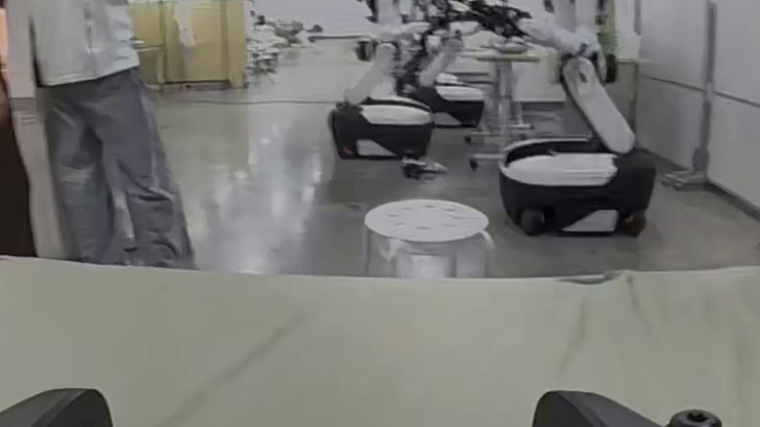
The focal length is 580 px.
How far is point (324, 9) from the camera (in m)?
7.565
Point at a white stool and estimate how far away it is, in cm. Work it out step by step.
Pixel: (409, 237)
Endpoints: (366, 238), (490, 238)
Span in the image = 490 - 366 = 124 px
Actual span ≈ 29.9 cm
Distance = focal length * actual span / span in the image = 580 * 29.9 / 124 = 139.9 cm
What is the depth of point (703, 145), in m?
2.924
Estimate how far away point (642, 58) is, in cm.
371.7
